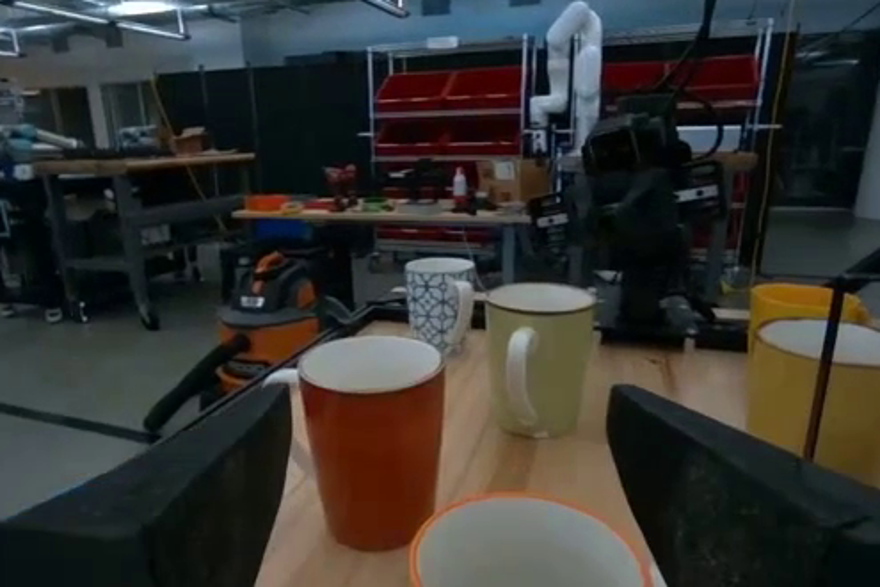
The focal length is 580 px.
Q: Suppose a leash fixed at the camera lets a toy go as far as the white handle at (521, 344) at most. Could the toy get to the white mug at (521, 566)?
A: Yes
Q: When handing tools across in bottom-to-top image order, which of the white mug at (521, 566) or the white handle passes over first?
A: The white mug
